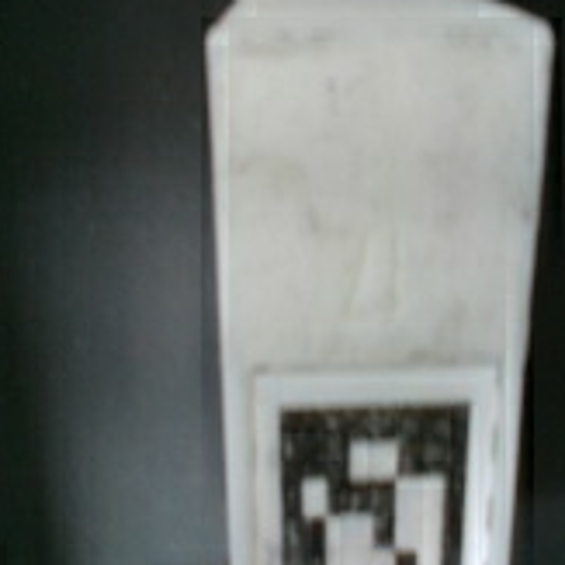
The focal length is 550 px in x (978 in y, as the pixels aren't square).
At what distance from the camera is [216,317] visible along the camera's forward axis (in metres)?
0.086

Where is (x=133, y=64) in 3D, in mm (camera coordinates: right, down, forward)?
(-21, -17, 79)

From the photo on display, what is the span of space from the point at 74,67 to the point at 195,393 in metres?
0.032

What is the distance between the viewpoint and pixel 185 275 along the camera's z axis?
0.085 metres

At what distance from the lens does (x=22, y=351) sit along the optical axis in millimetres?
89

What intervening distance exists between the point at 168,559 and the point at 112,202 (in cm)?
3.6

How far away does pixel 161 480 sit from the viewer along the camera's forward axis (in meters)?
0.092

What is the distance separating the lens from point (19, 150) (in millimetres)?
83

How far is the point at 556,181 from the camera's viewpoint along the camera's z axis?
0.079 m

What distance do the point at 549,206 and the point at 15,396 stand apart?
85mm

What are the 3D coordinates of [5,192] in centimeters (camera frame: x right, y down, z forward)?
(-4.1, -0.7, 8.4)

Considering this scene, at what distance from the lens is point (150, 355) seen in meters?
0.088

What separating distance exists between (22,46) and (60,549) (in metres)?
0.047

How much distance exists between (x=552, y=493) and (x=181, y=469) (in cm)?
6.2

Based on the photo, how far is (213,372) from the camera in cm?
8.7

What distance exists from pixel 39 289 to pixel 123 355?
0.044 feet

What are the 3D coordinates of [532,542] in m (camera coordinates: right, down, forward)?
(0.042, 0.025, 0.090)

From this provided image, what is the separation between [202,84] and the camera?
0.079 metres
